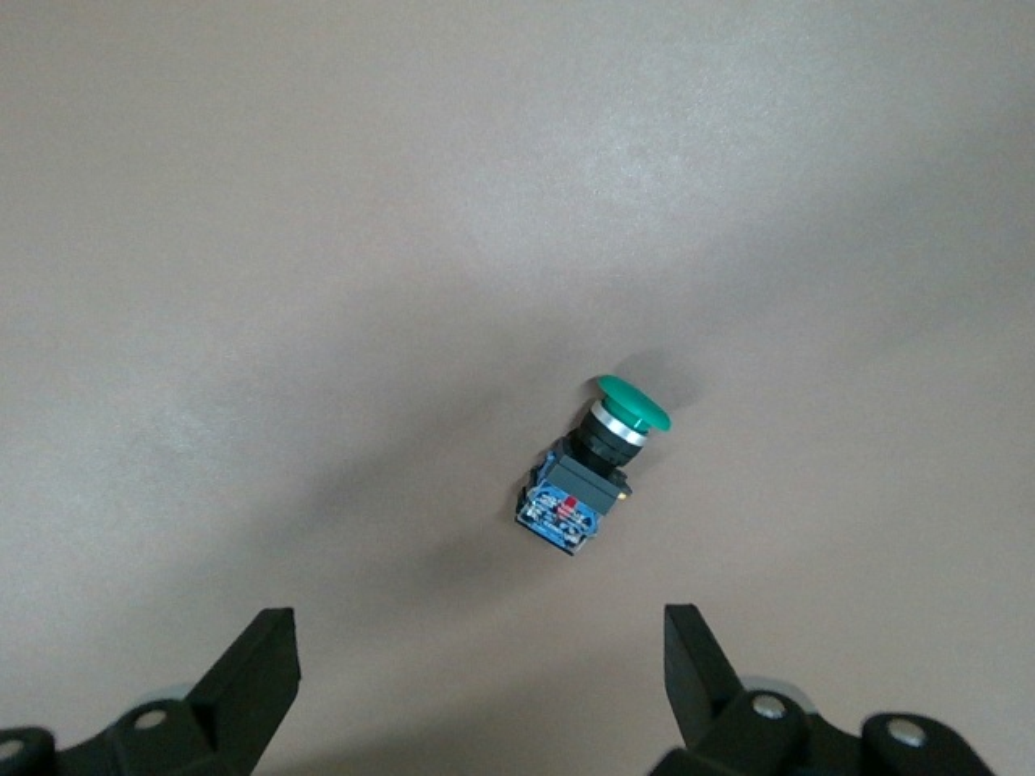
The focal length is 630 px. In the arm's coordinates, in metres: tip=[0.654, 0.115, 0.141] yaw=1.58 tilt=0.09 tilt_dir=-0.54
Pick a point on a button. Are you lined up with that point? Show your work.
Button: pixel (589, 469)
Where the gripper would land: (509, 456)
Gap right in the picture ≈ 0.037 m
Gap up in the picture ≈ 0.002 m
Picture right, in the arm's axes = (cos(yaw), sin(yaw)) = (cos(1.58), sin(1.58)) = (-0.009, 1.000)
Picture up, in the arm's axes = (-sin(yaw), cos(yaw)) = (-1.000, -0.009)
Move = gap right * picture right + gap up * picture up = 0.037 * (-0.009, 1.000) + 0.002 * (-1.000, -0.009) = (-0.002, 0.037) m
New position = tip + move = (0.654, 0.115) + (-0.002, 0.037) = (0.652, 0.152) m
Distance to move = sqrt((-0.002)^2 + 0.037^2) = 0.037 m
Lined up (within 0.02 m)? 0.037 >= 0.02, so no
